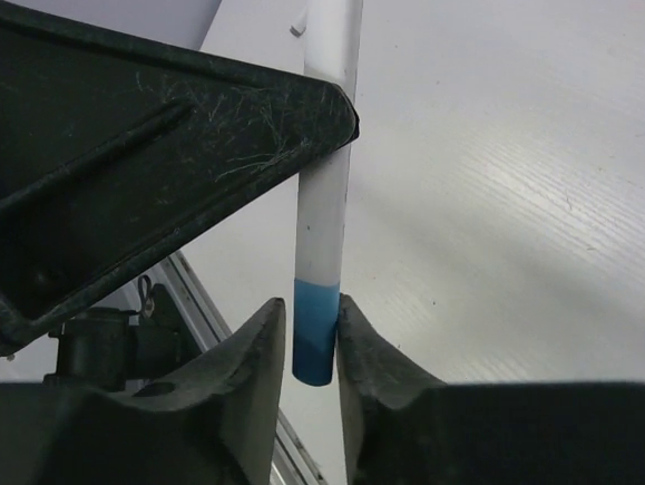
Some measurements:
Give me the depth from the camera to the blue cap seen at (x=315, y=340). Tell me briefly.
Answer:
Maybe 11.6 centimetres.
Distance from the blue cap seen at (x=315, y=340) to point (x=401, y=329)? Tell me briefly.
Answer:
Somewhere around 22.9 centimetres.
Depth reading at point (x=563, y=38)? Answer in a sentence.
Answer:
The depth is 28.6 centimetres.
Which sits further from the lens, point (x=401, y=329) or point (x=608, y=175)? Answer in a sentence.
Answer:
It's point (x=401, y=329).
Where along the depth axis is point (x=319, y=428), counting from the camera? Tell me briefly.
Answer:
37.0 centimetres, roughly.
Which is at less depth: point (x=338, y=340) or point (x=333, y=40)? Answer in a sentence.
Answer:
I'd say point (x=333, y=40).
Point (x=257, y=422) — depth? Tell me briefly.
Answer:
9.8 centimetres from the camera.
